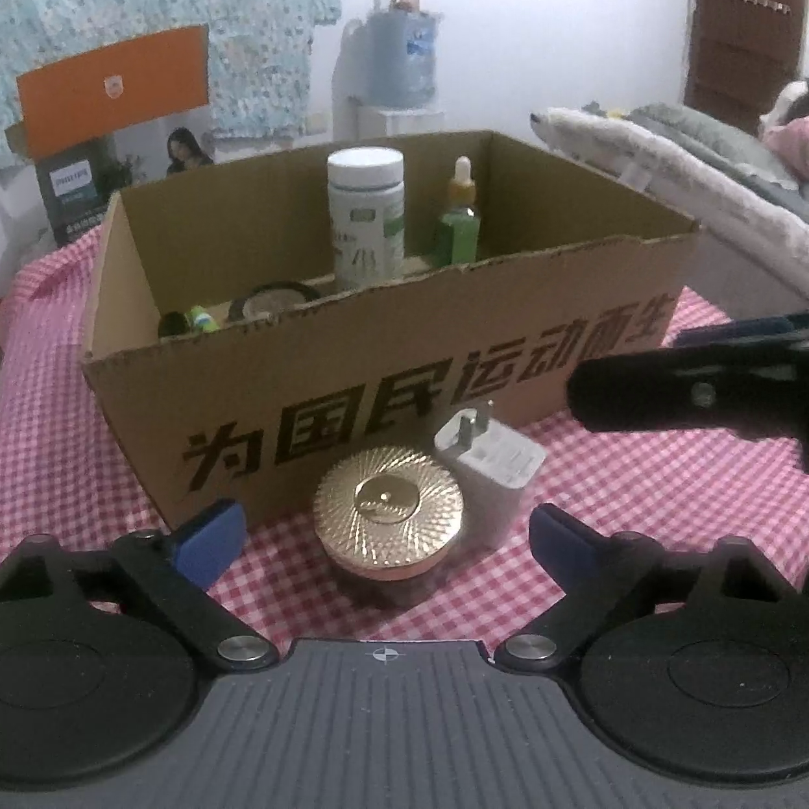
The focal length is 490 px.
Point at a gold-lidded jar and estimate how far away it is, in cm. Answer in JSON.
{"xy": [387, 505], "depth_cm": 18.1}
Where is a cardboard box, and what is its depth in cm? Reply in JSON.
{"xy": [243, 412], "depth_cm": 17.2}
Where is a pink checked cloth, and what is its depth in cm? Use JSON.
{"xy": [60, 476], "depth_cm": 23.7}
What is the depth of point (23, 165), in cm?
120.1
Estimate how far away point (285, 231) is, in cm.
35.3
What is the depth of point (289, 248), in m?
0.362
